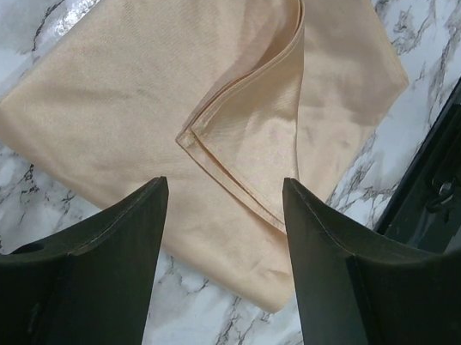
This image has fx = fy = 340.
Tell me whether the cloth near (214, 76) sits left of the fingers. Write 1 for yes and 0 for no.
1
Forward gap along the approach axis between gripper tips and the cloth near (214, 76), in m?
About 0.111 metres.
